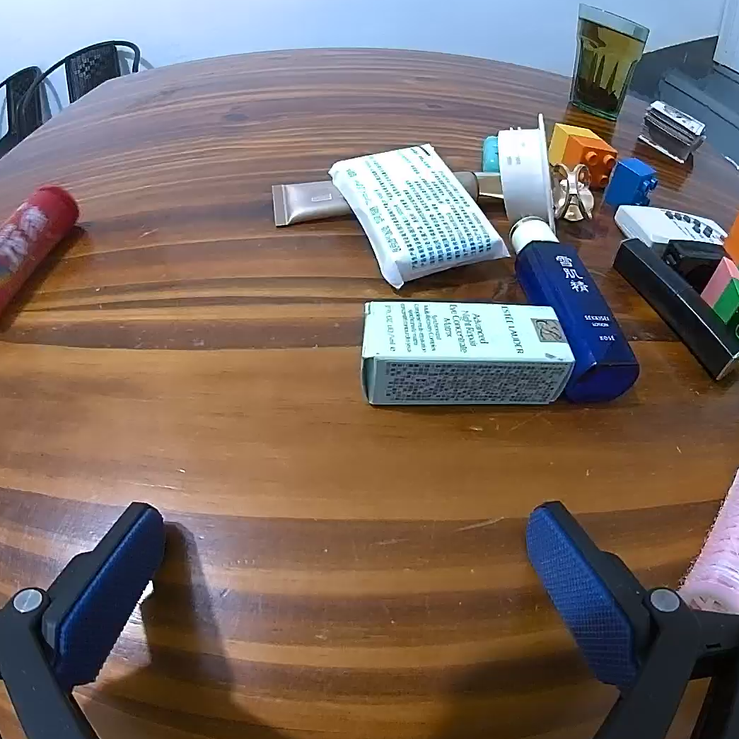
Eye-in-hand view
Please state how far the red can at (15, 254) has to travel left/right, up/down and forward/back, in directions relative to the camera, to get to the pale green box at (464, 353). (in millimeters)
Right 201mm, then down 57mm, then back 48mm

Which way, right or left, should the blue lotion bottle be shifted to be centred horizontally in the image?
Left

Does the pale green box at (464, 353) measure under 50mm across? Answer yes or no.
Yes

